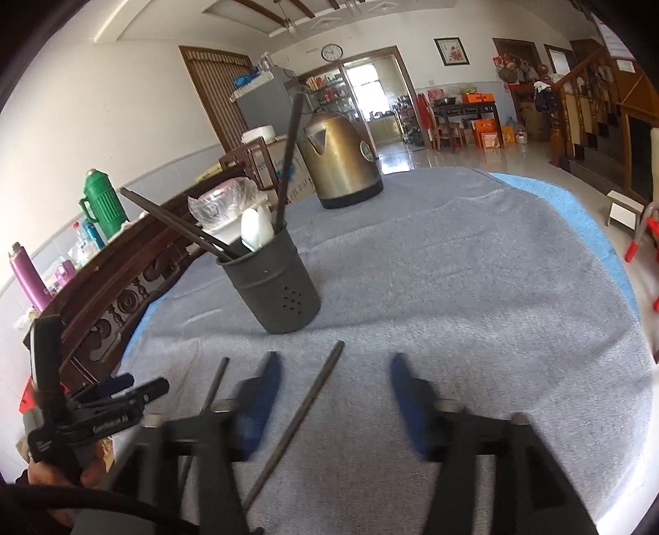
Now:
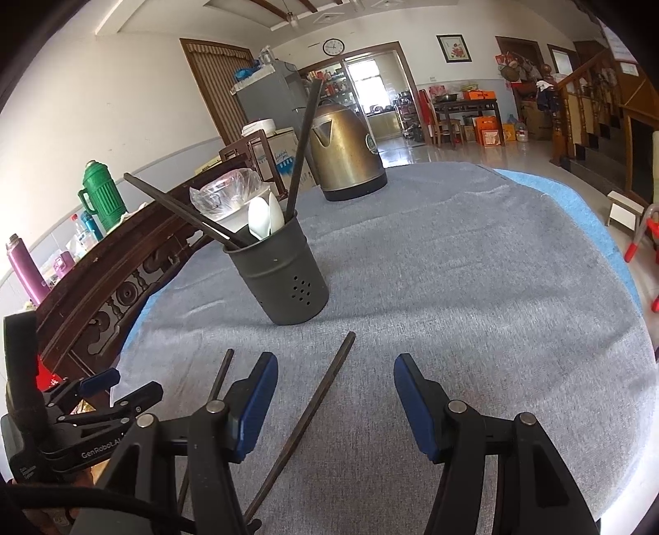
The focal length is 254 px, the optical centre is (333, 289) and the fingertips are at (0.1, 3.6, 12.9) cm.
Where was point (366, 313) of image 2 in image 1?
[355, 322]
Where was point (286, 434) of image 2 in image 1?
[276, 440]
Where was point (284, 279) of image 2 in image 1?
[275, 289]
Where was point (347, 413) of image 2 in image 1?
[334, 421]
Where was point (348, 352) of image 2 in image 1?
[336, 361]
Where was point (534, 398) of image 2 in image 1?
[521, 408]
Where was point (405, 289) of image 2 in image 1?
[395, 298]
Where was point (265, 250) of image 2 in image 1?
[256, 261]
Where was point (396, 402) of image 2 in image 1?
[382, 410]
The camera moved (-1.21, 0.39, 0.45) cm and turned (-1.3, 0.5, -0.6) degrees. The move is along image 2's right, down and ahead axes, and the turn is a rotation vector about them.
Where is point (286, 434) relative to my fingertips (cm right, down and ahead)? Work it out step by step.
Match in image 1: (276, 440)
Lens distortion: too large to triangulate
Estimated depth ≈ 16.7 cm
Right of the camera ≈ -3.5 cm
Down from the camera ≈ 10.9 cm
Offset = (right, down, depth) - fingertips = (-3.5, 10.9, 16.7) - (0.1, 3.6, 12.9) = (-3.6, 7.3, 3.8) cm
Is that point where the fingertips would close? no
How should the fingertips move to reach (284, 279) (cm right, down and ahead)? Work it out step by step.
Match in image 1: (275, 289)
Lens distortion: too large to triangulate
Estimated depth ≈ 22.9 cm
Right of the camera = (x - centre x) × depth / focal length = (284 - 333) × 22.9 / 254 = -4.4 cm
Down from the camera = (y - centre y) × depth / focal length = (279 - 289) × 22.9 / 254 = -0.9 cm
Offset = (right, down, depth) - fingertips = (-4.4, -0.9, 22.9) - (0.1, 3.6, 12.9) = (-4.5, -4.5, 10.0) cm
Is that point where the fingertips would close? no
